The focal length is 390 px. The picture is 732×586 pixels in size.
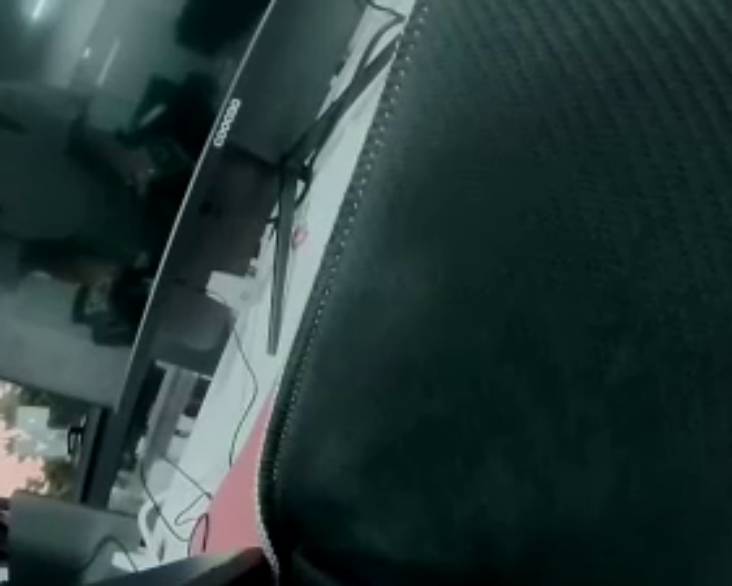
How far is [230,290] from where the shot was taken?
48.7 cm

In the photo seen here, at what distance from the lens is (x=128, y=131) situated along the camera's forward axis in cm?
29.4

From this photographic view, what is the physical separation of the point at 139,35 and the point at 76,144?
0.108 metres

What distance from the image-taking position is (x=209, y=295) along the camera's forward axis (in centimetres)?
48.2

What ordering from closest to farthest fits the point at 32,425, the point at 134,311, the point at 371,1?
1. the point at 134,311
2. the point at 371,1
3. the point at 32,425

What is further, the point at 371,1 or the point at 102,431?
the point at 102,431

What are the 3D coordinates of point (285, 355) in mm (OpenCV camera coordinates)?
(-67, 52, 325)

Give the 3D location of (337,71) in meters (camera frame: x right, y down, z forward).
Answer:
(-0.026, -0.268, 0.461)

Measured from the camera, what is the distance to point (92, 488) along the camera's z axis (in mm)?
836

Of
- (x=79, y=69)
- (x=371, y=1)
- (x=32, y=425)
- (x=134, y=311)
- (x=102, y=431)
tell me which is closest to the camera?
(x=79, y=69)

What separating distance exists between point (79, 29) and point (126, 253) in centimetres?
20.2

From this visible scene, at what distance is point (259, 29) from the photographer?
31.6 cm

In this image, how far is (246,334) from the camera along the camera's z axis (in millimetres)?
452

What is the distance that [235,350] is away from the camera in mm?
469

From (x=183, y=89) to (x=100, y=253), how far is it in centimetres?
16.3

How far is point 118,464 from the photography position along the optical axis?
861mm

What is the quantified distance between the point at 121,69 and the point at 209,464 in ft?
1.361

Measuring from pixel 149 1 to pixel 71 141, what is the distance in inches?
5.44

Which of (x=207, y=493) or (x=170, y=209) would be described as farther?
(x=207, y=493)

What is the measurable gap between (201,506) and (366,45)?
56.5 cm

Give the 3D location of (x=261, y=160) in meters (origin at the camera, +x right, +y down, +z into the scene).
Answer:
(-0.110, -0.150, 0.425)

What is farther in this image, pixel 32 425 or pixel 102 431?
pixel 32 425

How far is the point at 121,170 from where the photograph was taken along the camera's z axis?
29.9cm
